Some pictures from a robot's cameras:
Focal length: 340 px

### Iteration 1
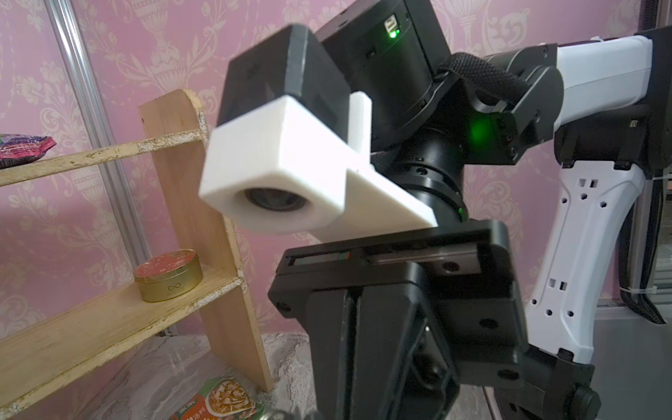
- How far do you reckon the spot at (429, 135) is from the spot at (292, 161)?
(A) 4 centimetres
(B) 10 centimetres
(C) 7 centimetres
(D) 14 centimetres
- D
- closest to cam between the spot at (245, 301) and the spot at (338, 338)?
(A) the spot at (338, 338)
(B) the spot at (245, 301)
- A
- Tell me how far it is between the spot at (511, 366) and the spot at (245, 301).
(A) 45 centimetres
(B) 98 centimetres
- A

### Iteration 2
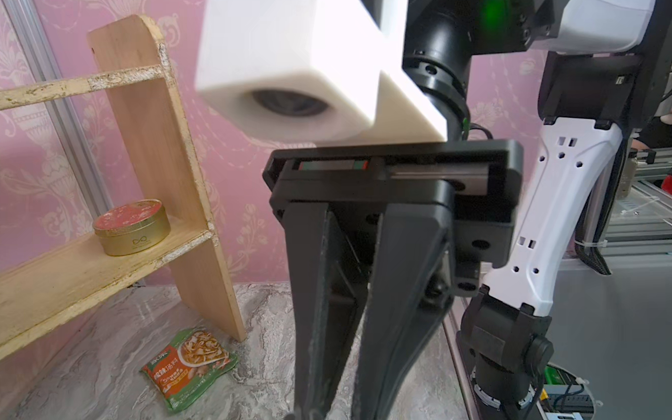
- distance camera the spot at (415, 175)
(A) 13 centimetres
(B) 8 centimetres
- A
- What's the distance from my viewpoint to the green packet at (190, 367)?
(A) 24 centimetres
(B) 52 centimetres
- B

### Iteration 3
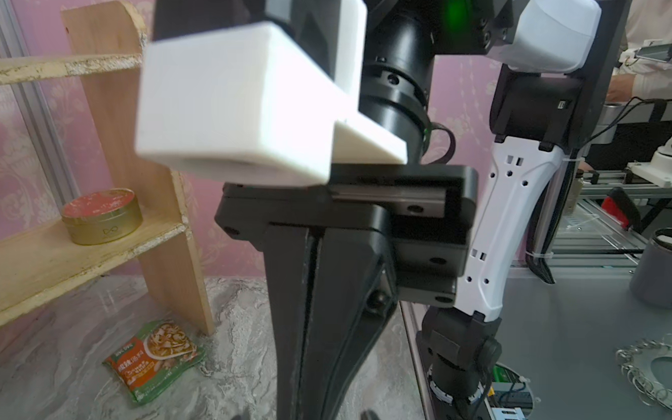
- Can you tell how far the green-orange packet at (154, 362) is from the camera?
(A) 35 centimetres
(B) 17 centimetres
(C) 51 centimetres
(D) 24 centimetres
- C
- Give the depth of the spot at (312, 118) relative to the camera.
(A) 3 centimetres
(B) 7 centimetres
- B
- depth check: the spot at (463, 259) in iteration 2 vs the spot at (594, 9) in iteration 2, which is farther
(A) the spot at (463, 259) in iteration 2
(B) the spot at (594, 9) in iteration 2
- B
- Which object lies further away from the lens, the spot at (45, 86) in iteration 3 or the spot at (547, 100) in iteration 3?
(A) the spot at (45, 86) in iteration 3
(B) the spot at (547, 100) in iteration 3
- A

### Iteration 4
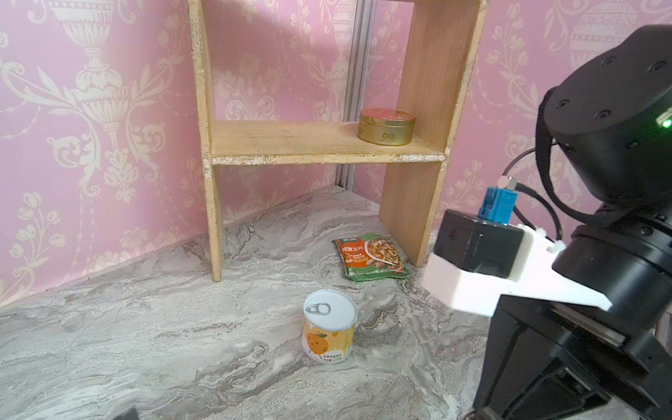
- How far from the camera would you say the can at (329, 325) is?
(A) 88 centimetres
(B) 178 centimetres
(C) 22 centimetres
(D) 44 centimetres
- D
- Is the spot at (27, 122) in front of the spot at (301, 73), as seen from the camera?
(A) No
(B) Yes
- B
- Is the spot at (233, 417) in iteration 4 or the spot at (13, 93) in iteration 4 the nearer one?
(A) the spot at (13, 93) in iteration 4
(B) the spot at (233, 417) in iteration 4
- B
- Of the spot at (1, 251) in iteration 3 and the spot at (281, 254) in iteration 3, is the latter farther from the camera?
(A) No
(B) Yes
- A
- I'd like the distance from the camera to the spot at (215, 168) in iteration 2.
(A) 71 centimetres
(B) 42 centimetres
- A
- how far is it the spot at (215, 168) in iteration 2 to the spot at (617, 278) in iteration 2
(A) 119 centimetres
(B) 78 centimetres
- B
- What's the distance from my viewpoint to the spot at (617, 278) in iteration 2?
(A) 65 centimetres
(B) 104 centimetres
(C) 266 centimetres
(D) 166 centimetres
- A
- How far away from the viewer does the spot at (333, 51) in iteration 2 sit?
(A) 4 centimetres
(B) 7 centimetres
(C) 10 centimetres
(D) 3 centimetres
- B
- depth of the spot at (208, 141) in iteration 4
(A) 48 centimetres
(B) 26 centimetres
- A
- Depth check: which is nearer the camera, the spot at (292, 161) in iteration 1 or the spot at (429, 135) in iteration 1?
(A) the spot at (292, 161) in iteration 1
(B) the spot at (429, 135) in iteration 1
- A
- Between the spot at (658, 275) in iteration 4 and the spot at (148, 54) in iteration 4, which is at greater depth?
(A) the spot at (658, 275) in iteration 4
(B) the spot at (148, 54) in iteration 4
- B
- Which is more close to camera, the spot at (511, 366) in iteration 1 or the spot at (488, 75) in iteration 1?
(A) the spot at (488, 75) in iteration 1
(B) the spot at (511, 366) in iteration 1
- B
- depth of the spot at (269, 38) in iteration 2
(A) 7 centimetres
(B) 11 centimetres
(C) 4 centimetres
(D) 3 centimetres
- A
